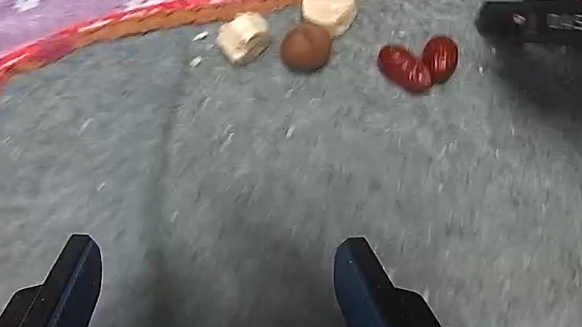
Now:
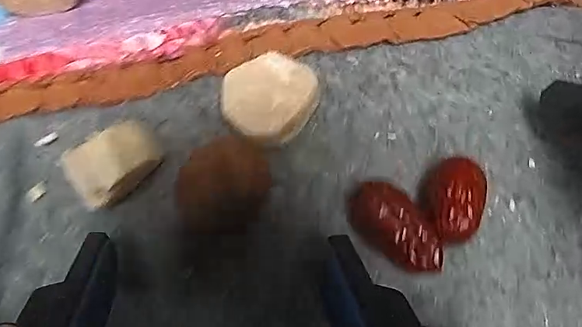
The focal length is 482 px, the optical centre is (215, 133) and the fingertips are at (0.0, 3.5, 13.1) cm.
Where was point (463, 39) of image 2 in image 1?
out of view
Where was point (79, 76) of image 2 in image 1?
[217, 6]
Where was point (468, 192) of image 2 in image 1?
[449, 52]
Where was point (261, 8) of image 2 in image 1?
out of view
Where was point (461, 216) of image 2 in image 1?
[444, 61]
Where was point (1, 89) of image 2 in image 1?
[168, 12]
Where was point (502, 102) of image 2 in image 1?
[472, 19]
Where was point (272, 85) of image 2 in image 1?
[330, 0]
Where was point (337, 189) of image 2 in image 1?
[371, 56]
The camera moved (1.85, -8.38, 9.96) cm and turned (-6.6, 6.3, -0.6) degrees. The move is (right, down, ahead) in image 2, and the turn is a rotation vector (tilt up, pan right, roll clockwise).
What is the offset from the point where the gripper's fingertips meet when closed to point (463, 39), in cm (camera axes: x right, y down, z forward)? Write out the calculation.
Match in image 1: out of view, so can't triangulate
Estimated depth ≈ 16.5 cm
Right of the camera ≈ 9.5 cm
Down from the camera ≈ -3.6 cm
Offset = (right, down, depth) − fingertips = (9.5, -3.6, 16.5) − (0.0, 3.5, 13.1) = (9.5, -7.1, 3.4) cm
Between the fingers? no
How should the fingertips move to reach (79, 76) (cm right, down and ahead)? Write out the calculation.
Match in image 1: (217, 6)
Lens distortion: small
Corrected for the turn = (217, 6) rotated by (6.6, -6.3, 0.6) degrees = (164, -57)
Parallax in y = -57 − 76 = -133 px
Pixels from centre = -57 − 133 = -190 px
Depth = (focal length × move down − pixels from centre × move ahead) ÷ parallax = (482 × (-8.38) − (-190) × 9.96) ÷ (-133) = (-4039.16 − (-1892.4)) ÷ (-133) = -2146.76 ÷ (-133) = 16.1 cm
Right of the camera ≈ -4.7 cm
Down from the camera ≈ -2.0 cm
Offset = (right, down, depth) − fingertips = (-4.7, -2.0, 16.1) − (0.0, 3.5, 13.1) = (-4.7, -5.5, 3.0) cm
Between the fingers? no
